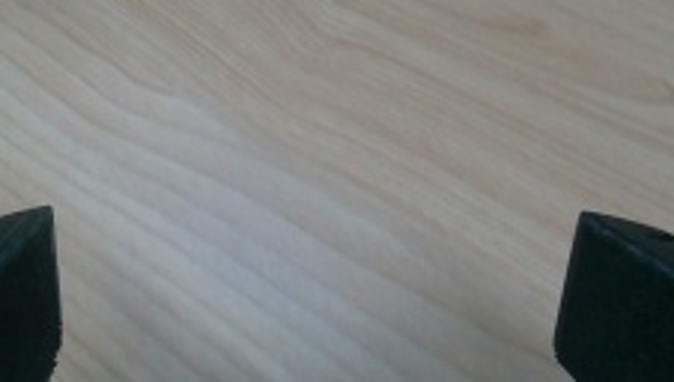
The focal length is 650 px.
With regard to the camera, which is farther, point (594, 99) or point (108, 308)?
point (594, 99)

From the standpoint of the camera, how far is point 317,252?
15.4 cm

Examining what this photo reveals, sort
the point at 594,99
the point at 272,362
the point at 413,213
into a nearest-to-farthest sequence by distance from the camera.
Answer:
the point at 272,362
the point at 413,213
the point at 594,99

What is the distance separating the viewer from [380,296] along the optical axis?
14.9cm

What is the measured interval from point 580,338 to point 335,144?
0.297ft

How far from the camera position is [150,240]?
0.150 meters

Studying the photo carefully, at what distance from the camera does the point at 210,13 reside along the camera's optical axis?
0.200m

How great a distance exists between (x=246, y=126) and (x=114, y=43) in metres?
0.052

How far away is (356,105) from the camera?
18.3 cm

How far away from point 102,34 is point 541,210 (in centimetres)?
13.3

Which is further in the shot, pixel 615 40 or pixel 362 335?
pixel 615 40

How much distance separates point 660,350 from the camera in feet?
0.273

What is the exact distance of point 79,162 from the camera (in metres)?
0.161

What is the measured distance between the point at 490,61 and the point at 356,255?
80mm

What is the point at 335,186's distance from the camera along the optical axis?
166 millimetres

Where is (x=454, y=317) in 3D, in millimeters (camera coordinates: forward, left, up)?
(148, -25, -28)

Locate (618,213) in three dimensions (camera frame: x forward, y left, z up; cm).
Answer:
(17.1, -6.9, -0.6)

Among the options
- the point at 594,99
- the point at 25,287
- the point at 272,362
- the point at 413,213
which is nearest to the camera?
the point at 25,287

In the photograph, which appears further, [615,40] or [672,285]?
[615,40]

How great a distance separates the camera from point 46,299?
0.284 ft

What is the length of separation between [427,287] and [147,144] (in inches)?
3.14

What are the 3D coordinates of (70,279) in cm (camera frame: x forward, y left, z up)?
(14.1, 6.1, -2.0)

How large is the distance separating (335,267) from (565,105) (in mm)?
86
